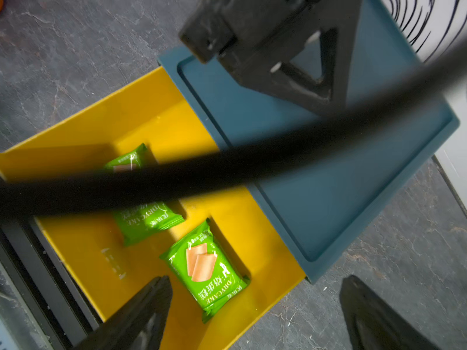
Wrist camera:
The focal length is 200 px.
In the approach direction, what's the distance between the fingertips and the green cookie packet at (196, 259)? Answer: approx. 0.065 m
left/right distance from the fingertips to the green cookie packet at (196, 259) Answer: left: 0.056 m
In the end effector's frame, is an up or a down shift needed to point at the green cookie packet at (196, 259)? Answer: down
